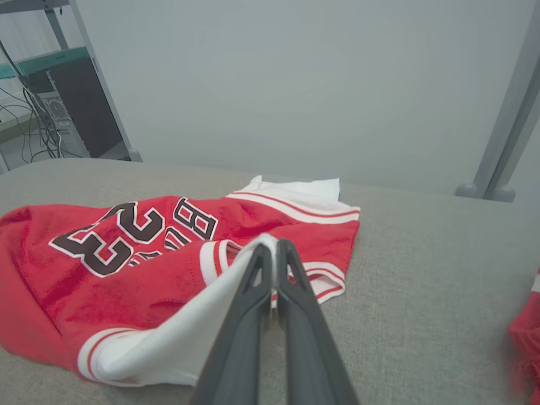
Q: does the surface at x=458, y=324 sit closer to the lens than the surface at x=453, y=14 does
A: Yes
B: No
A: A
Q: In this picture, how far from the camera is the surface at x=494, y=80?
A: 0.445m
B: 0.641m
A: A
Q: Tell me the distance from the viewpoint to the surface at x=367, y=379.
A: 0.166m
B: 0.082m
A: A
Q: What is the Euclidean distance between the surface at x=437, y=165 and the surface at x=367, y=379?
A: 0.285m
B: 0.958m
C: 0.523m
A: C
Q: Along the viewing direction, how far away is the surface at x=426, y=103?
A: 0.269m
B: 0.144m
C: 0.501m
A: C
